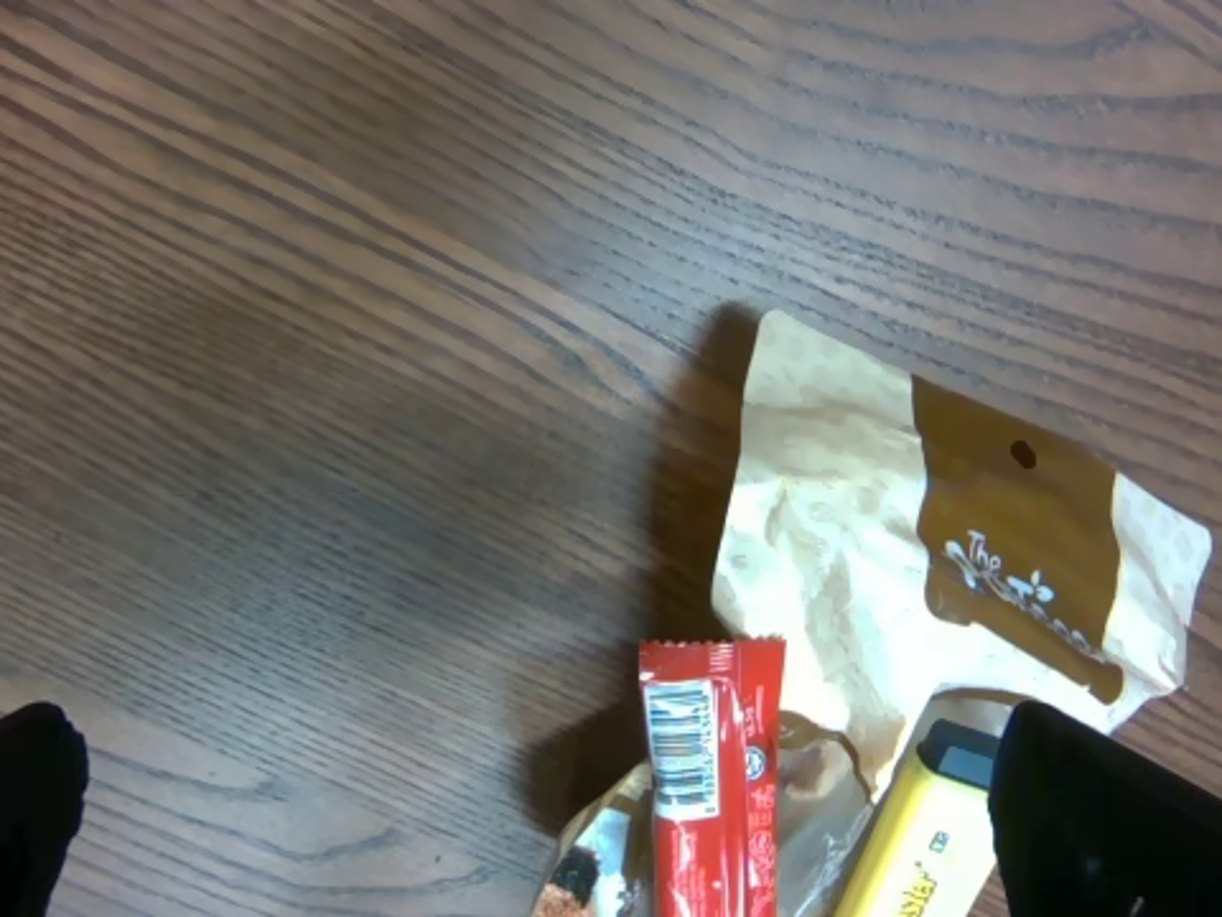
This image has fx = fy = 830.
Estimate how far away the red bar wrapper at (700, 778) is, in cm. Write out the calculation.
True size ≈ 2.8 cm
Endpoints: (655, 778), (775, 778)
Size in pixels = 775 - 655 = 120 px
Distance from the camera = focal length * true size / size in pixels = 830 * 2.8 / 120 = 19.4 cm
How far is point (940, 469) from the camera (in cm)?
18.7
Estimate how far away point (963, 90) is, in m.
0.205
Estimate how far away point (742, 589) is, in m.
0.193
